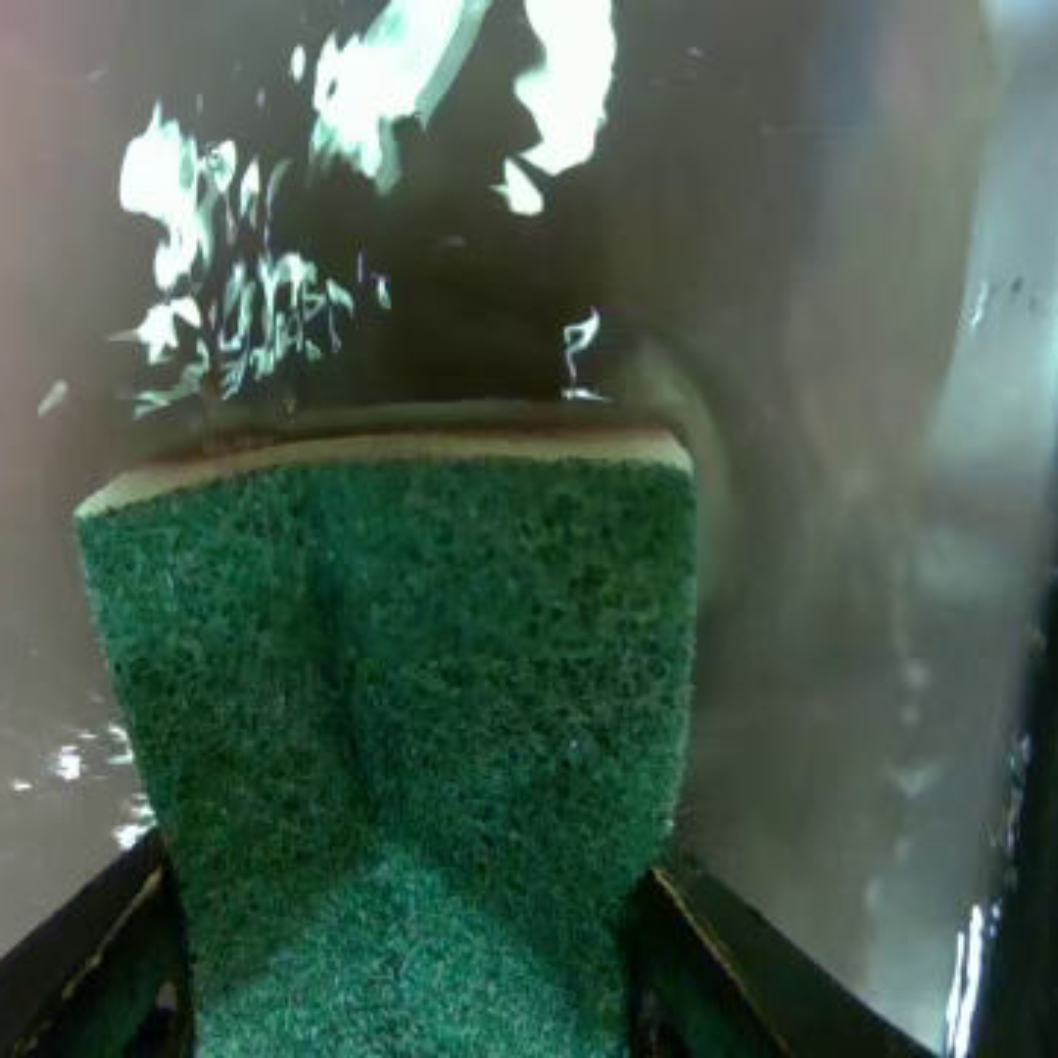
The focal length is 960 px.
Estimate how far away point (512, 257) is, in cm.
10.1
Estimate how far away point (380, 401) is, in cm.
10.5
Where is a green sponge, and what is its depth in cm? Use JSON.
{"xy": [392, 601], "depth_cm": 8.0}
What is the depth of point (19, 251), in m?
0.10
